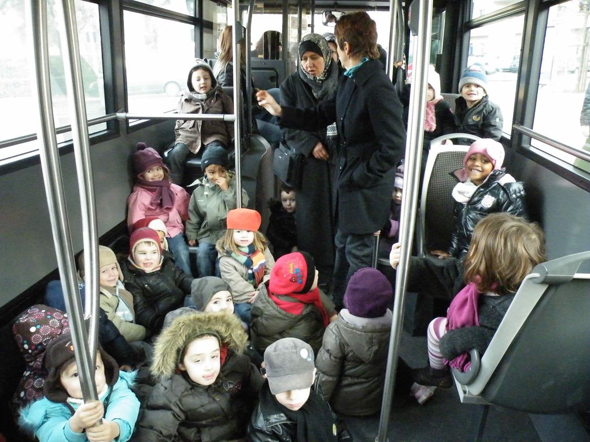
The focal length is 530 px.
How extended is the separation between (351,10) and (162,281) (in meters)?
4.75

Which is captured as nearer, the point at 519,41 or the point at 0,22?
the point at 0,22

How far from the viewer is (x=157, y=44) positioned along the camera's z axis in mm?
4395

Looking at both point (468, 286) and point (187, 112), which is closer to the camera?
point (468, 286)

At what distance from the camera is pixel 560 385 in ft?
4.80

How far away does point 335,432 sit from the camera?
1759mm

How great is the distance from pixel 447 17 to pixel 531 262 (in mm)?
4674

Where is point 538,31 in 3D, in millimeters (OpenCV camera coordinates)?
(1530, -1191, 3297)

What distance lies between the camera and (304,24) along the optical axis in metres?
6.32

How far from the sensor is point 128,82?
387 cm

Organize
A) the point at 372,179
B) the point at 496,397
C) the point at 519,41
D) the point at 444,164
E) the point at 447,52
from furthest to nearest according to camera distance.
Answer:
1. the point at 447,52
2. the point at 519,41
3. the point at 444,164
4. the point at 372,179
5. the point at 496,397

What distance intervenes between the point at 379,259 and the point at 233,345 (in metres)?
1.37

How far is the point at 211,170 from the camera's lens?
3301 millimetres

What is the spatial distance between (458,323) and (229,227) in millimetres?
1410

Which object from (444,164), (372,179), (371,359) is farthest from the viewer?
(444,164)

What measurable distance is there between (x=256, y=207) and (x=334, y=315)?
4.36ft

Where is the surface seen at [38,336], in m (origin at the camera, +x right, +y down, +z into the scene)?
(-0.94, 0.42, 1.93)

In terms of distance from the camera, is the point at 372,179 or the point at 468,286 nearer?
the point at 468,286

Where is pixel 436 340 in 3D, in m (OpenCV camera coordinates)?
(0.53, 0.45, 1.97)

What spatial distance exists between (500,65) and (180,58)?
9.44 ft

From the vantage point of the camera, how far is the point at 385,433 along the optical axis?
1530mm

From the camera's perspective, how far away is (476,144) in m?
2.70

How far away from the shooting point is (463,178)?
2.84 meters
